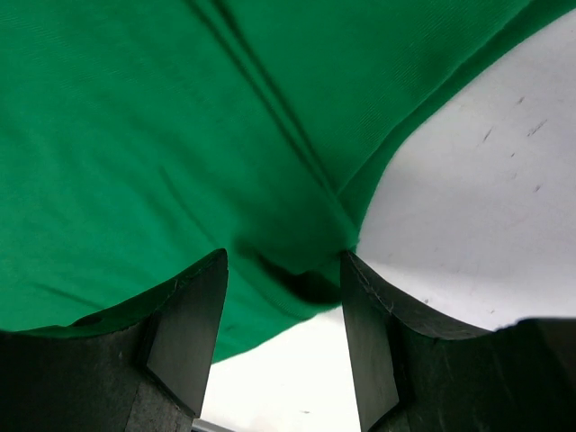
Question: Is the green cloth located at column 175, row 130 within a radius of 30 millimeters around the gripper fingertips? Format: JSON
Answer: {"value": false}

